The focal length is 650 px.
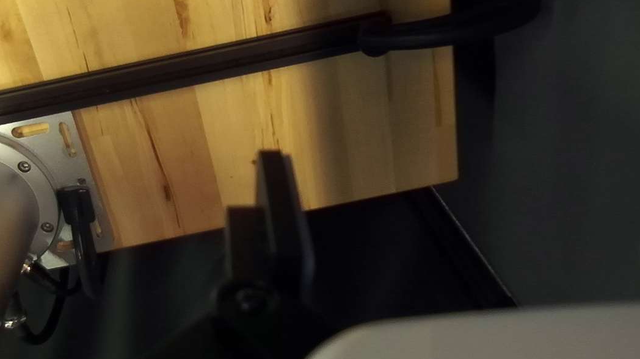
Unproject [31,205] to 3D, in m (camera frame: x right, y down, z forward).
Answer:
(-0.209, 0.019, 0.445)

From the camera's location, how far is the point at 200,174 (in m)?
0.506

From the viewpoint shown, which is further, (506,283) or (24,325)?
(506,283)

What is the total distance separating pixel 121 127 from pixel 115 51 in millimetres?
59

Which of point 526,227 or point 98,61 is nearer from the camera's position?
point 98,61

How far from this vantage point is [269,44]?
0.464 m

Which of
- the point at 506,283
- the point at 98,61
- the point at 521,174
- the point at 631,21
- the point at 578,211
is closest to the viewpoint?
the point at 631,21

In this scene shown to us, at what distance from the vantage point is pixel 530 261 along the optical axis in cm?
61.9

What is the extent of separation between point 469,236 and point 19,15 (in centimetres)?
52.6

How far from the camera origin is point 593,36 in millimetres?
457

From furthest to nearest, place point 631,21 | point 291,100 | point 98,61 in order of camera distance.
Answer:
point 291,100 > point 98,61 > point 631,21

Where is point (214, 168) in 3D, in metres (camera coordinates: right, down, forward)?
(-0.084, -0.009, 0.507)

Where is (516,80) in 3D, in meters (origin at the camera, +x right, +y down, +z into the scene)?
(0.157, -0.082, 0.569)

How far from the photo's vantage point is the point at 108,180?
493 millimetres

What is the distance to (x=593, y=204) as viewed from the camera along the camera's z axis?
0.501 metres

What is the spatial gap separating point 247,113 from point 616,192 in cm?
25.6

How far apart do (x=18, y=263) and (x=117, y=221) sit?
0.119 m

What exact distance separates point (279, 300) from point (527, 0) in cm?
40.9

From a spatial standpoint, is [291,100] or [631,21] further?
[291,100]

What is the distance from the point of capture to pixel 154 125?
47.9 cm

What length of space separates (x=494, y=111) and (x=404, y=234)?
24.8cm

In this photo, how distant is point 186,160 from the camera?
498mm

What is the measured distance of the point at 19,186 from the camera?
0.438 meters
